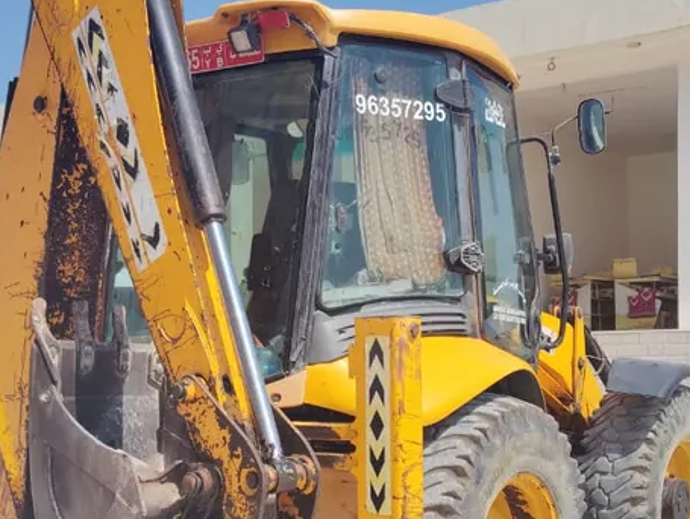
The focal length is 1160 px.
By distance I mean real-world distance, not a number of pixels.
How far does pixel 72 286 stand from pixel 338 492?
116 cm

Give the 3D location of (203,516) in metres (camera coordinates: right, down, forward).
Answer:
(-0.43, 0.78, 3.45)

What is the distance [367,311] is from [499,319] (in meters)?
0.94

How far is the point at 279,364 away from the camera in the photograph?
4205mm

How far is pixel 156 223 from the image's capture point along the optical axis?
11.9ft

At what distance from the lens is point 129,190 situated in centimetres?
370

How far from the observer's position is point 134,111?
12.1 feet

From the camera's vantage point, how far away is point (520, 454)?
4.26 m

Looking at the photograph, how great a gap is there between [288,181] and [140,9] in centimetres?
103

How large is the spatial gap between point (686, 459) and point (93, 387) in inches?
151

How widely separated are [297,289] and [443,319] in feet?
2.35

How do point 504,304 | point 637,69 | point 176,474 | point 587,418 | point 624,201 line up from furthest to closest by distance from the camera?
point 624,201
point 637,69
point 587,418
point 504,304
point 176,474

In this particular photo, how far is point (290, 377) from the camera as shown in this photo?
4.13m

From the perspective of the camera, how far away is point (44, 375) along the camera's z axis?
3.71m

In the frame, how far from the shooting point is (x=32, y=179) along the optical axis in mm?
4005

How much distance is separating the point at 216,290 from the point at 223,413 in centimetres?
38

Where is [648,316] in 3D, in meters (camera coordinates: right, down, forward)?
(4.82, 0.91, 18.51)

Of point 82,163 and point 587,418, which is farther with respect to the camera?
point 587,418

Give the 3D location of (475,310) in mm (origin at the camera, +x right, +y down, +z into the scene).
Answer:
(550, 216, 4897)

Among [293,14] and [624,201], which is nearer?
[293,14]

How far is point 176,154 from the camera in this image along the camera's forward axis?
143 inches

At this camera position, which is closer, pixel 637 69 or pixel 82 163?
pixel 82 163

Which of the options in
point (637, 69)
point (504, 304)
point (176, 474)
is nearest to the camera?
point (176, 474)
